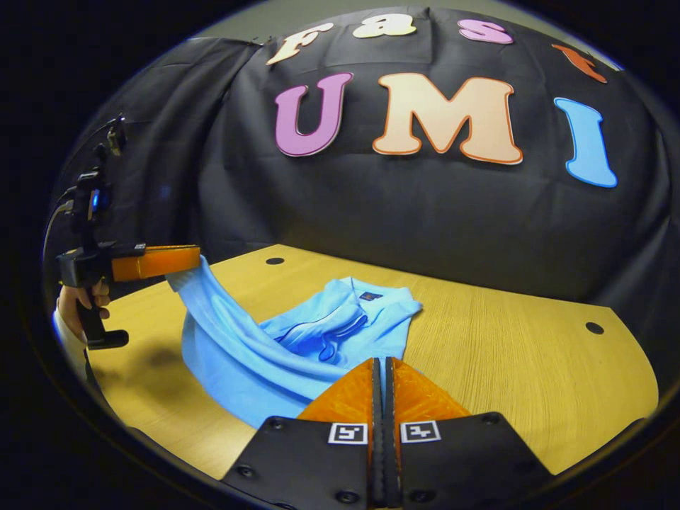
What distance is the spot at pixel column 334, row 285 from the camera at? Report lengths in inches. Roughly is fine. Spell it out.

eighteen inches

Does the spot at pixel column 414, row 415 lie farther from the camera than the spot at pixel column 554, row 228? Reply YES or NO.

NO

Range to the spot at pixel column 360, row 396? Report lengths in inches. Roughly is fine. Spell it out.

three inches

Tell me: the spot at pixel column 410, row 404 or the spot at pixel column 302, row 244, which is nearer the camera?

the spot at pixel column 410, row 404

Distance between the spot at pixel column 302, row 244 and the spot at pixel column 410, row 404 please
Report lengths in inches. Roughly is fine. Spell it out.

twenty-six inches

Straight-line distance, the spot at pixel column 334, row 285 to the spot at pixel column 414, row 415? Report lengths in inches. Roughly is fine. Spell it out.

fifteen inches

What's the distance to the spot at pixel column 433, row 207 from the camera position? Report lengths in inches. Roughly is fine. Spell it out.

nineteen inches

